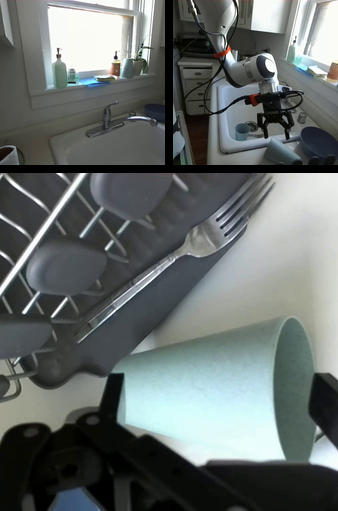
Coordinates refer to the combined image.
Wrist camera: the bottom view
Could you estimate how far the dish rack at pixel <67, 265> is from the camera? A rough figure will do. Approximately 19 centimeters.
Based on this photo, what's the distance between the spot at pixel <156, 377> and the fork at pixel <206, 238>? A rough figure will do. Approximately 12 centimeters.
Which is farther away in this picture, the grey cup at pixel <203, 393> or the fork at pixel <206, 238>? The fork.
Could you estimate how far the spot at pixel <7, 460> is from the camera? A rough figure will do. Approximately 9 centimeters.
